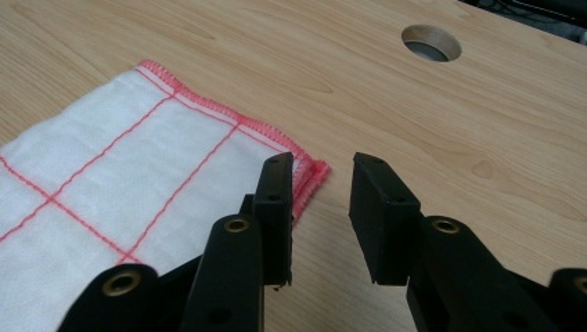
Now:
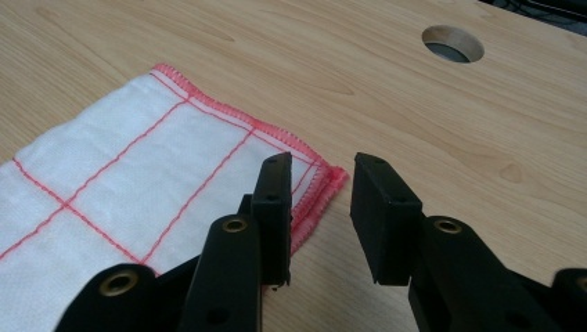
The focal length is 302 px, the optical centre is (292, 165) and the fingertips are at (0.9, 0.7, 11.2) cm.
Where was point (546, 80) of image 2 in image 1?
[519, 79]
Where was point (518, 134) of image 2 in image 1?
[491, 132]
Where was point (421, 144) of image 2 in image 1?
[397, 141]
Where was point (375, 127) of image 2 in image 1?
[353, 125]
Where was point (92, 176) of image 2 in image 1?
[77, 170]
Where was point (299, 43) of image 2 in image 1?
[281, 41]
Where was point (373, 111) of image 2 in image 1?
[351, 108]
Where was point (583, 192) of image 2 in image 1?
[549, 187]
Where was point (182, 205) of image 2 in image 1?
[167, 198]
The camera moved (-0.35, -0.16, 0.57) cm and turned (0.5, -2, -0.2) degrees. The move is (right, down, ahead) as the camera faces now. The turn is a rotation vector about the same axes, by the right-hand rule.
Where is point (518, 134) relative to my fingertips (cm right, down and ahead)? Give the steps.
In image 1: (491, 132)
Lens distortion: small
Without the rotation = (491, 132) rotated by (-0.5, 2, 0.2) degrees = (506, 135)
Shift in x = 506 - 518 = -12 px
Pixels from centre = 506 - 292 = 214 px
Depth = (focal length * move right - pixels from centre * move ahead) / shift = (302 * (-0.35) - 214 * 0.57) / (-12) = (-105.7 - 121.98) / (-12) = -227.68 / (-12) = 19.0 cm
Right of the camera = (x - centre x) * depth / focal length = (518 - 292) * 19.0 / 302 = 14.2 cm
Down from the camera = (y - centre y) * depth / focal length = (134 - 165) * 19.0 / 302 = -2.0 cm
From the fingertips = (right, down, depth) - fingertips = (14.2, -2.0, 19.0) - (0.9, 0.7, 11.2) = (13.3, -2.7, 7.8) cm
Is that point where the fingertips would close? no
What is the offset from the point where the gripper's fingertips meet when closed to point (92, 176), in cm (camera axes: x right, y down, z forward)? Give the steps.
In image 1: (77, 170)
Lens distortion: small
Without the rotation = (77, 170) rotated by (-0.5, 2, 0.2) degrees = (92, 172)
Shift in y = 172 - 176 = -4 px, too small to triangulate
Depth by eye ~ 15.3 cm
Right of the camera ~ -10.3 cm
Down from the camera ~ 0.6 cm
From the fingertips = (right, down, depth) - fingertips = (-10.3, 0.6, 15.3) - (0.9, 0.7, 11.2) = (-11.2, -0.1, 4.1) cm
Is that point where the fingertips would close? no
